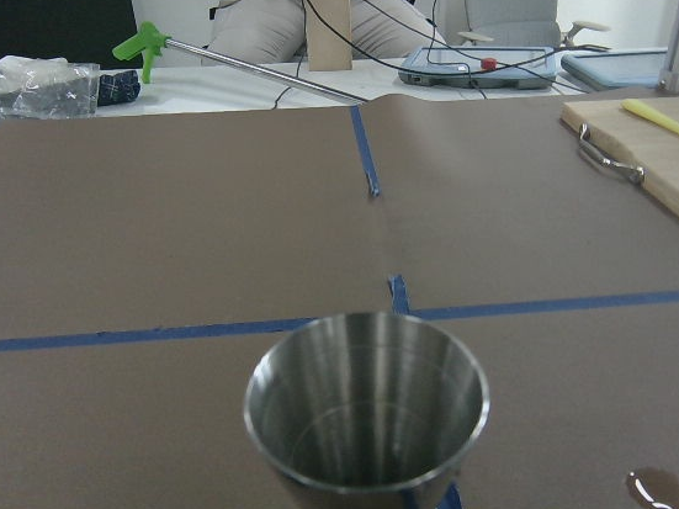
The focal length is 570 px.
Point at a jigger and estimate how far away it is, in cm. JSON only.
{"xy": [366, 404], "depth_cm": 13.8}
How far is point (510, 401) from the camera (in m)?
0.26
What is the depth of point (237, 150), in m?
0.55
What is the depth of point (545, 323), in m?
0.31
